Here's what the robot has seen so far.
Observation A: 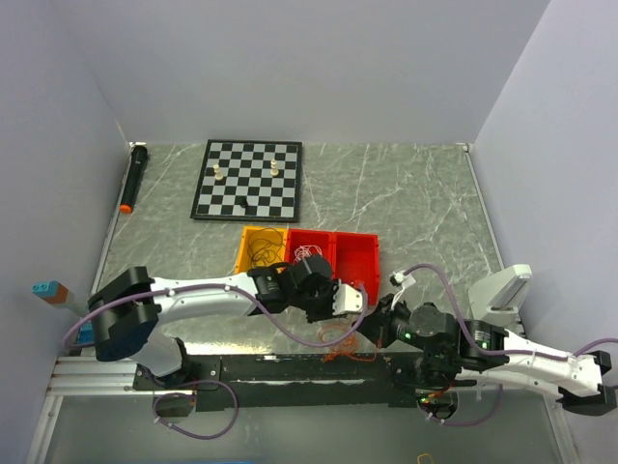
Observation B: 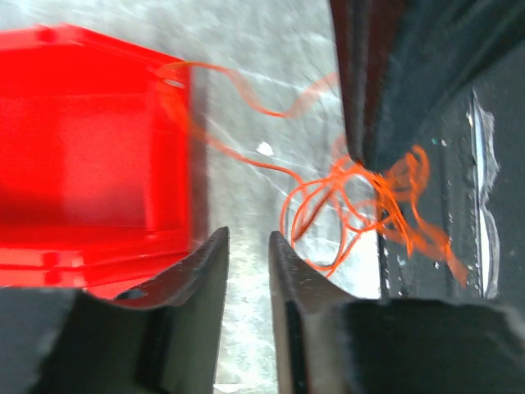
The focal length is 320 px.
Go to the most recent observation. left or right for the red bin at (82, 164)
left
